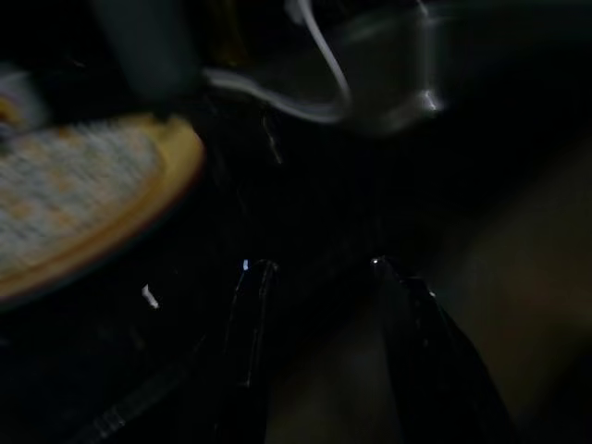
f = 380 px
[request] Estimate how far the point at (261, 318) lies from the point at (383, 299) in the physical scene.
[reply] 35mm
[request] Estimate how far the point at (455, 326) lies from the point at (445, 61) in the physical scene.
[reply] 788mm
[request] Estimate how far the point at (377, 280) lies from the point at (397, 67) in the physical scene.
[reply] 742mm
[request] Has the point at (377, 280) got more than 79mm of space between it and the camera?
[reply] yes
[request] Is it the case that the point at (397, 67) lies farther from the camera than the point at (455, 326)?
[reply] yes
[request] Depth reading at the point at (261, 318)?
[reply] 80mm
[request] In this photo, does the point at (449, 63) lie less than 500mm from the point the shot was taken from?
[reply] no
